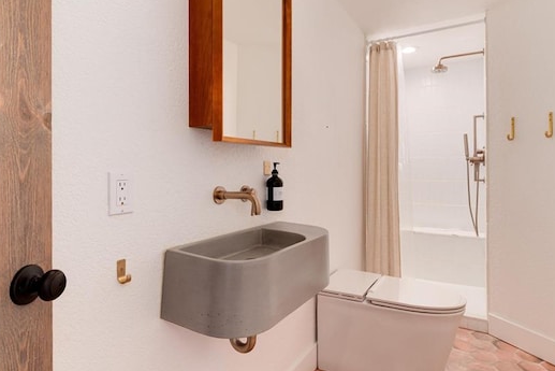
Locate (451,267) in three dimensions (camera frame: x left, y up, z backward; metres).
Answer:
(-1.72, -0.80, -3.27)

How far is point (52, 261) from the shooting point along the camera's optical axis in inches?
30.8

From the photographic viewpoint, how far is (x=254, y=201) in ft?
4.23

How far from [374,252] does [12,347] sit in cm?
243

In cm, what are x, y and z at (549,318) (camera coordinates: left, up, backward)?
(-169, -83, -204)

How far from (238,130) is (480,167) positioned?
10.3ft

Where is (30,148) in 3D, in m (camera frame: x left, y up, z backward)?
(0.48, 0.07, -0.68)

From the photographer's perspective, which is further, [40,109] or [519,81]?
[519,81]

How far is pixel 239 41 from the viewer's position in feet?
4.21

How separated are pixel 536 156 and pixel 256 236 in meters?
1.89

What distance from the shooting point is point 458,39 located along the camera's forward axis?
2.87 meters

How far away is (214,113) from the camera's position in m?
1.12

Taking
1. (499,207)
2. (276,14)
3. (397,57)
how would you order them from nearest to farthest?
(276,14)
(499,207)
(397,57)

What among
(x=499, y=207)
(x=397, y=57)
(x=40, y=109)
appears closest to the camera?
(x=40, y=109)

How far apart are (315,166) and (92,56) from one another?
1.34 m

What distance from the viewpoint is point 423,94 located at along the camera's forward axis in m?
3.77

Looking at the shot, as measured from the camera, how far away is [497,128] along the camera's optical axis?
2275 millimetres

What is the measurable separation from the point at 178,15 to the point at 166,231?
2.34 ft

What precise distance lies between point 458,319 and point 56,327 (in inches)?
67.3

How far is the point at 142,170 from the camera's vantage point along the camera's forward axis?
1031 millimetres

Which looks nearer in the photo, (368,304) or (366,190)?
(368,304)

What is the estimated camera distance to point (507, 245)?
2257mm

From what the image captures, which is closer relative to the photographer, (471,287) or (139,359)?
(139,359)
